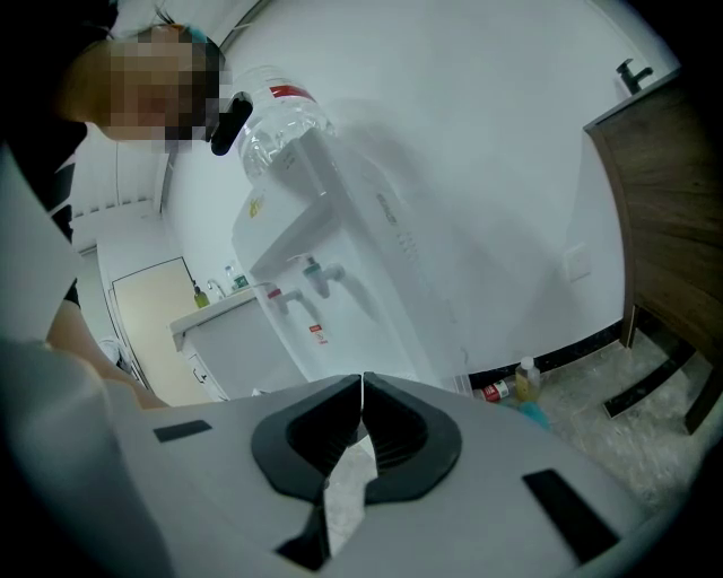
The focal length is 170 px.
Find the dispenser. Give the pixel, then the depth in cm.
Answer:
[339,261], 24.7 cm

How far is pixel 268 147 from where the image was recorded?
10.13 inches

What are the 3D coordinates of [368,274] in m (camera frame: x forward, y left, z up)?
(0.202, -0.007, 0.017)

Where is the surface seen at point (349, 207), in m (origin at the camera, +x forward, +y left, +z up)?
(0.180, 0.015, 0.092)

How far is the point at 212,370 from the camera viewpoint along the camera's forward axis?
48.8 cm

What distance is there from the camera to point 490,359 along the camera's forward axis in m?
0.484

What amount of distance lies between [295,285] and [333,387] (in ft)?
0.843

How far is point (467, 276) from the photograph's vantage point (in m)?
0.447

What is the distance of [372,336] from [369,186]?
0.800ft

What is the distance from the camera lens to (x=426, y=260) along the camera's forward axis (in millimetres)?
480

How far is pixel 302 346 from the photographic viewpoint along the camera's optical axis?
0.345 meters

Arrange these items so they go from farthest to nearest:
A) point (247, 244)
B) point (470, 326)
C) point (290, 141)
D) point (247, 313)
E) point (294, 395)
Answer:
point (247, 313) → point (470, 326) → point (247, 244) → point (290, 141) → point (294, 395)

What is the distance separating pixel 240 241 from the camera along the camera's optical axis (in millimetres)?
293

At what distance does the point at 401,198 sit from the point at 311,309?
0.389 metres

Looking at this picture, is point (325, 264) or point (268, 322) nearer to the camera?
point (325, 264)

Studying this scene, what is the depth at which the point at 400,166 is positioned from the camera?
42.1 cm

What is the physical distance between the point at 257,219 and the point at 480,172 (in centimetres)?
53.6

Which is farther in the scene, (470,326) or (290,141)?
(470,326)
